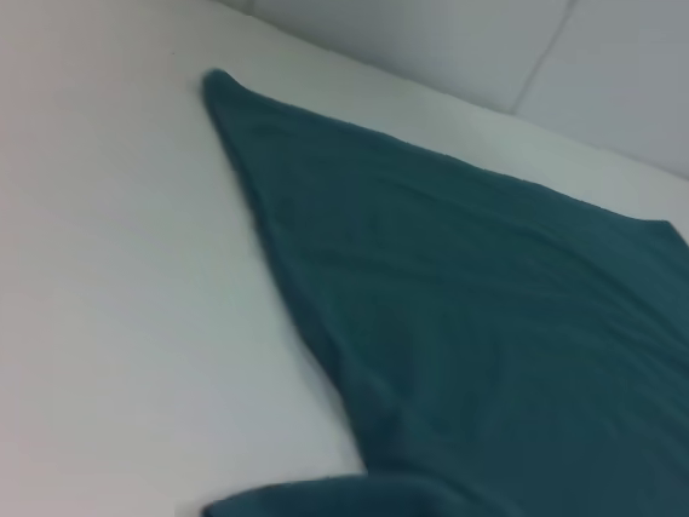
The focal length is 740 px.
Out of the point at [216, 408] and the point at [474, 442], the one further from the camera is the point at [474, 442].
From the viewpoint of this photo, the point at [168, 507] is 23 cm away.
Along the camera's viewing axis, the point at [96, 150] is 43 cm out.
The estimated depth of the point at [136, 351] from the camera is 29 cm.
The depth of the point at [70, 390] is 26 cm.
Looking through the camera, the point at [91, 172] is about 40 cm away.
